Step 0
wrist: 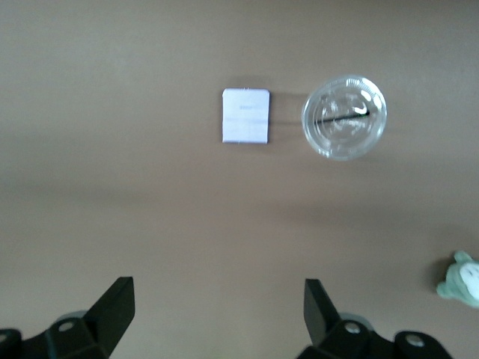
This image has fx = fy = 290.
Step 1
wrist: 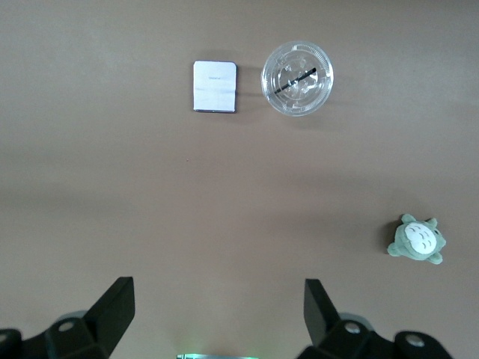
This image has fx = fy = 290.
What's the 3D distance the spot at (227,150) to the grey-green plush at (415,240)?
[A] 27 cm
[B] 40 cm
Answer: B
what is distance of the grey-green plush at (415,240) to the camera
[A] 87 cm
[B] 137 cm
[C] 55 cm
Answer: C
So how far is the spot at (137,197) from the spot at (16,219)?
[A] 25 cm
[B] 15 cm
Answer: A
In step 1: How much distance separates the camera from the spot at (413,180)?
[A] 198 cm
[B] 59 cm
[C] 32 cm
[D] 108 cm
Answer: B
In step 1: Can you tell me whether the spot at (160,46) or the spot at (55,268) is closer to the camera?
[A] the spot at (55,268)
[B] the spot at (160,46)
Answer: B
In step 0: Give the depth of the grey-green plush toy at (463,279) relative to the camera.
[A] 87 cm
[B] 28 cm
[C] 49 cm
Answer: C
